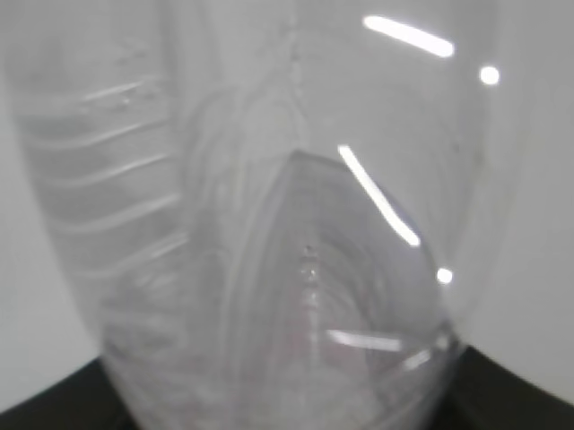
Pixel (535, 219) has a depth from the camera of 0.297 m.
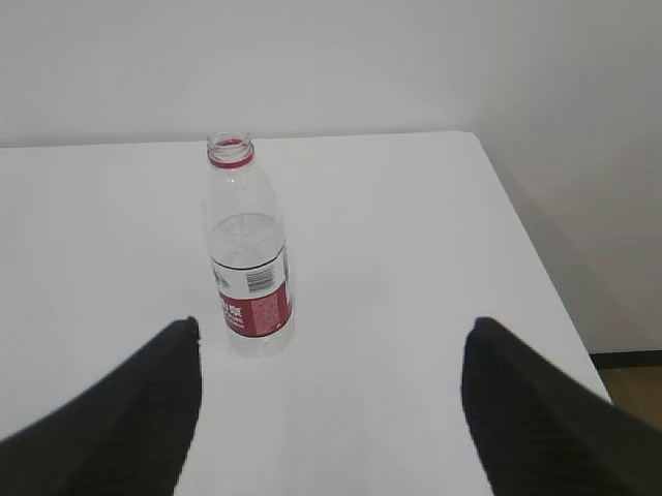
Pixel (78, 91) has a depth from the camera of 0.671 m.
